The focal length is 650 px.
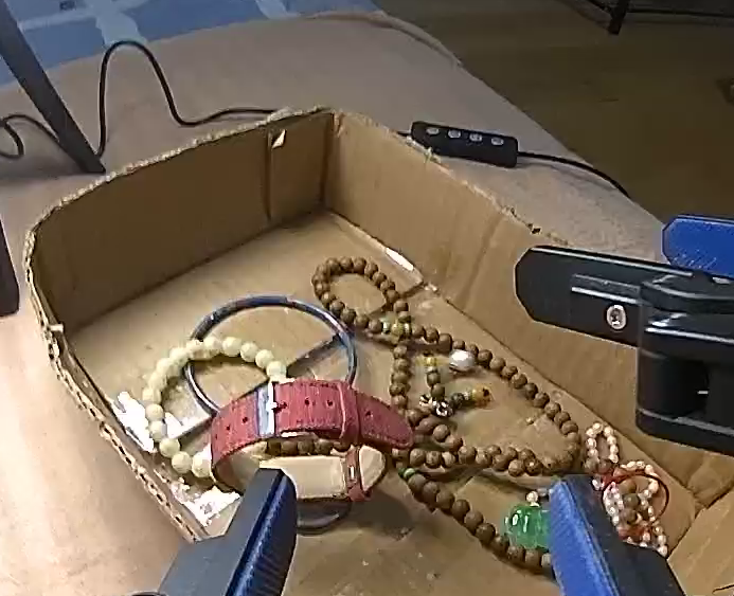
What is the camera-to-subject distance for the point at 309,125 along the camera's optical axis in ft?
1.01

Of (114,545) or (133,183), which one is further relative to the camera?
(133,183)

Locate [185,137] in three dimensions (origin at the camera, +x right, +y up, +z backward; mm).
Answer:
(-116, 102, -397)

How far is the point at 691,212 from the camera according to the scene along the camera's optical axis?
3.334ft

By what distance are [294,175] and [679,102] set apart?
1.33 metres

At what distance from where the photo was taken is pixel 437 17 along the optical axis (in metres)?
1.49

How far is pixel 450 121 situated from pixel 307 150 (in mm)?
164

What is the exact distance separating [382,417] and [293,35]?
0.41m

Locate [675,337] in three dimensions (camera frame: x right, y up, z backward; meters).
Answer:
(0.046, -0.006, -0.091)

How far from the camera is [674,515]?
22.9 centimetres

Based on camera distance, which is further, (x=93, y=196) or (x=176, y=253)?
(x=176, y=253)

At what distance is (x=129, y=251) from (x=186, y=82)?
0.725 ft

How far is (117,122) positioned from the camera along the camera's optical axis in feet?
1.32

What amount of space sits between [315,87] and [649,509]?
35.9 centimetres

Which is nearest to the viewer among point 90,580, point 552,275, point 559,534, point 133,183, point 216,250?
point 559,534

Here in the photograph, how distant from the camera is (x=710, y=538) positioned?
0.657 feet

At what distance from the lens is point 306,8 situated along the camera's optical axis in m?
0.59

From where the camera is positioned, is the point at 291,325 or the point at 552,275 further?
the point at 291,325

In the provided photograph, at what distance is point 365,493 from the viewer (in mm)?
222

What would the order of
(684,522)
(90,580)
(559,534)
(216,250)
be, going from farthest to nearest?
1. (216,250)
2. (684,522)
3. (90,580)
4. (559,534)

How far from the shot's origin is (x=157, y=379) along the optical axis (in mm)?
245

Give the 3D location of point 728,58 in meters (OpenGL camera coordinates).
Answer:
(1.061, 0.731, -1.641)

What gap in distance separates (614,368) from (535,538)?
0.08 meters
